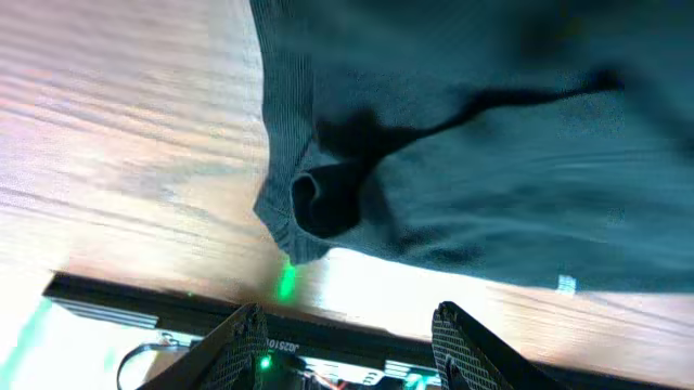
By how much, and which way, is the dark fabric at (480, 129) off to the side of the gripper (inches)? Just the number. Positive means right.
Answer: +1.6
Tool tip moves 2 inches along its heading. Still short of the dark fabric afterwards? (Y/N)
Answer: N.
